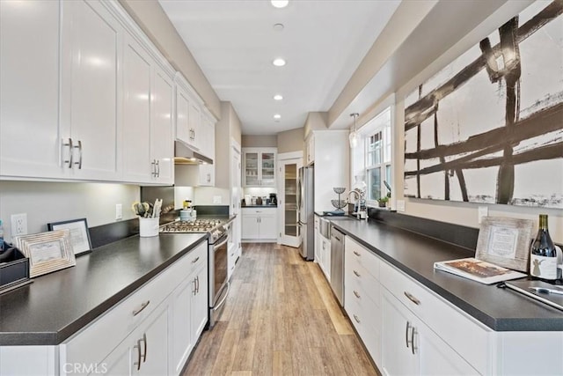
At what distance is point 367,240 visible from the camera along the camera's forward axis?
207 centimetres

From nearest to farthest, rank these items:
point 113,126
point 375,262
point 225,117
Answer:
1. point 113,126
2. point 375,262
3. point 225,117

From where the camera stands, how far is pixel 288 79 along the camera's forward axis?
3.50 meters

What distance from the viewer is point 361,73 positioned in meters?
2.91

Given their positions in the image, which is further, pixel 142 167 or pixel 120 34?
pixel 142 167

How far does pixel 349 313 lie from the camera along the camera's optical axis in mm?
2566

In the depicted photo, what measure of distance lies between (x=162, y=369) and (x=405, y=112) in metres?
2.76

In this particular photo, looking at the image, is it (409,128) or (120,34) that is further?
(409,128)

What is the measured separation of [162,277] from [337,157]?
3.84 m

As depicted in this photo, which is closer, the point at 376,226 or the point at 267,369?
the point at 267,369

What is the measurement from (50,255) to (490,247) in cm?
222

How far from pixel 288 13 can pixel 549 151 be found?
1966 mm

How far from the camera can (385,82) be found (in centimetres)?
261

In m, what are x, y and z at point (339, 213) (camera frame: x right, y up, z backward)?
(0.88, -0.39, -4.01)

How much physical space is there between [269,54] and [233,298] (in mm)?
2861

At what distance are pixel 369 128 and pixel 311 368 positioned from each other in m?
3.08

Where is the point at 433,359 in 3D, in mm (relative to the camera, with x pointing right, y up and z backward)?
(673, -760, -1169)

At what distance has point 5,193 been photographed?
3.98 ft

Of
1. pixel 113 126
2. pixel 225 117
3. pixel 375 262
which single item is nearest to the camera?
pixel 113 126

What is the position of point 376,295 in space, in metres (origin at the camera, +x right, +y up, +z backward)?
(0.67, -0.75, -1.85)

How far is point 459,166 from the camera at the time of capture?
176cm

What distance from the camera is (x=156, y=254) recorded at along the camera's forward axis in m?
1.66

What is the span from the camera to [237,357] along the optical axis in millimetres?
2102
